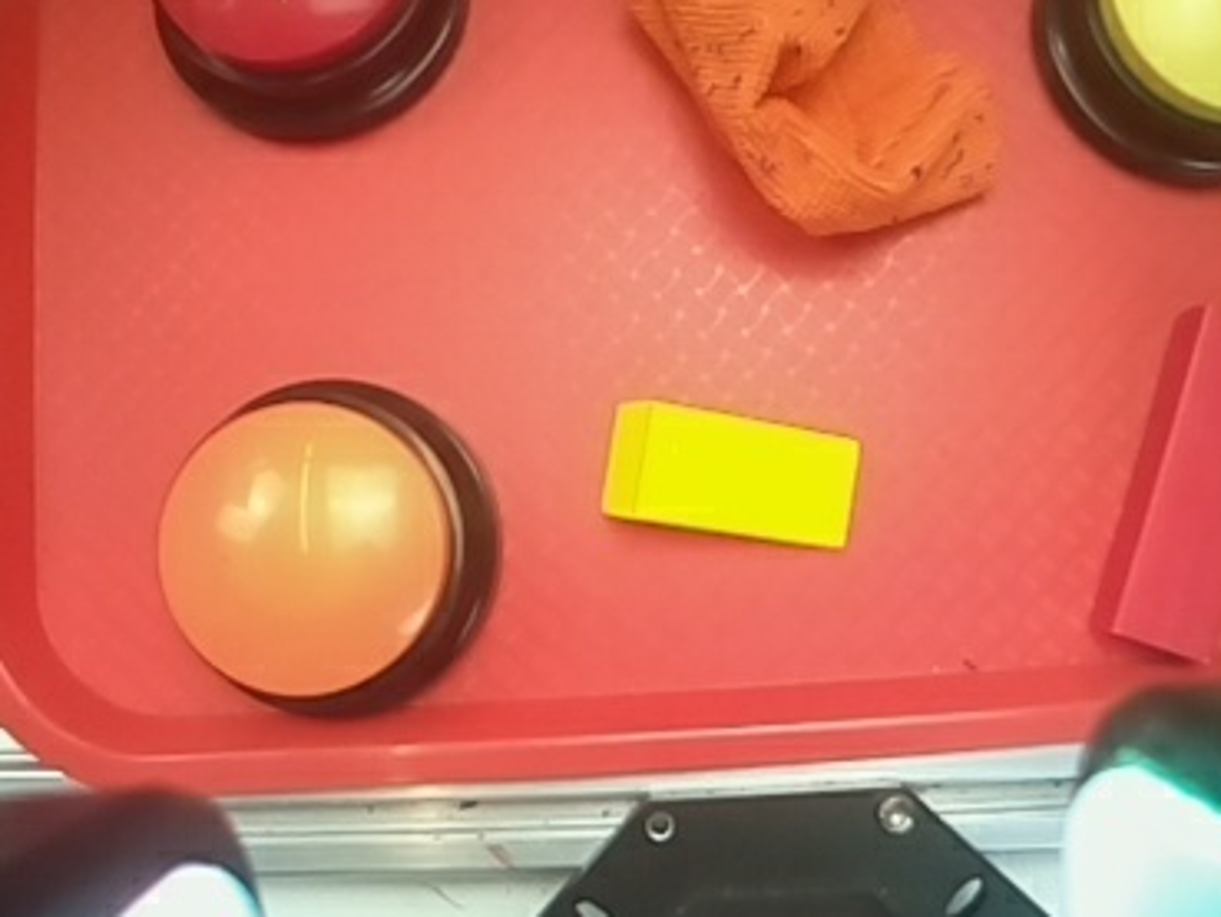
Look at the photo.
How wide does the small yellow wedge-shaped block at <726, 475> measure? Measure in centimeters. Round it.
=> 3
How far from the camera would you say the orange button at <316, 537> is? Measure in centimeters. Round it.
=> 26
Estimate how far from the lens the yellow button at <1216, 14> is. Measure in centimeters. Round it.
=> 28
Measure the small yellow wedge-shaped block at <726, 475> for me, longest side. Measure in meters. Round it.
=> 0.07
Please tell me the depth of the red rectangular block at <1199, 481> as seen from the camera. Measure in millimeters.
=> 289
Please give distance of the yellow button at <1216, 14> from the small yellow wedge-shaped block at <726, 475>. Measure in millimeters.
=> 175
